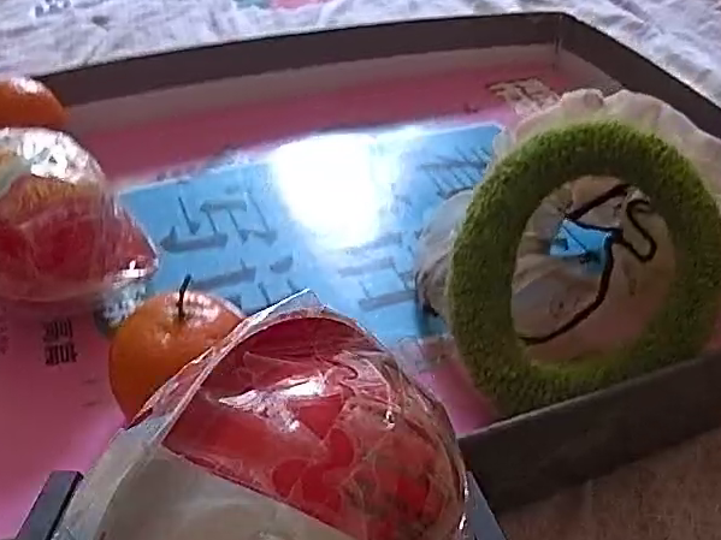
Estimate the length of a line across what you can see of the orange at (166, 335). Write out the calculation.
Physical size ≈ 3.2 cm
Edge pixels: (109, 385), (212, 296)
Apparent size = √((212 - 109)² + (385 - 296)²) = 136 px
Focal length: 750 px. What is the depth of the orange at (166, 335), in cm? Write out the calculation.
Distance = focal length × physical size / apparent size = 750 × 3.2 / 136 = 17.6 cm
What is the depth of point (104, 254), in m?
0.203
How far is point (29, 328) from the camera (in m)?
0.216
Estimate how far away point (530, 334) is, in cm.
18.2
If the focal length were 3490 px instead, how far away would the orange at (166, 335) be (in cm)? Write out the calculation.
Distance = focal length × physical size / apparent size = 3490 × 3.2 / 136 = 82.1 cm
